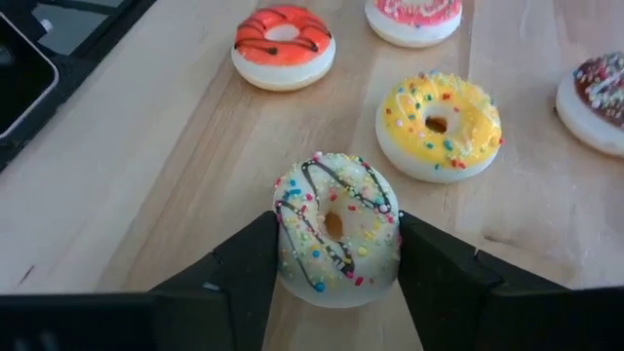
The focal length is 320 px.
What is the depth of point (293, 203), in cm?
9.9
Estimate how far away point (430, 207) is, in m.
0.122
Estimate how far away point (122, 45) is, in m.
0.175
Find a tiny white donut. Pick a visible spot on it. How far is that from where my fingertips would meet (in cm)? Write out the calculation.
Where the fingertips would meet: pixel (341, 227), depth ≈ 10.9 cm
Tiny white donut: pixel (335, 229), depth ≈ 10.0 cm
Ahead = object depth - fingertip depth = 10.0 - 10.9 = -0.9 cm
Right of the fingertips ≈ -0.3 cm
Down from the fingertips ≈ -0.1 cm
Total distance = sqrt(ahead^2 + right^2 + down^2) = sqrt((-0.9)^2 + (-0.3)^2 + (-0.1)^2) = 1.0 cm
